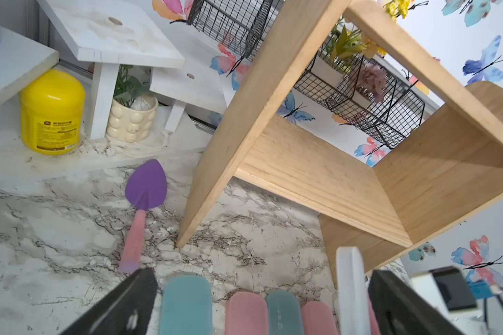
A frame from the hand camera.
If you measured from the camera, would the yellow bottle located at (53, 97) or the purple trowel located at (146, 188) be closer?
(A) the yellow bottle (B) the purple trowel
(A)
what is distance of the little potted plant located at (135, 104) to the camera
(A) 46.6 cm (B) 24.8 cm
(A)
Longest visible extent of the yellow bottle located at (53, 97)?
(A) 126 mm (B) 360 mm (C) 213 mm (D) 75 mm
(A)
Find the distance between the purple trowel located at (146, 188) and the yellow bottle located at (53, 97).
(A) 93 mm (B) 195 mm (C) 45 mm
(B)
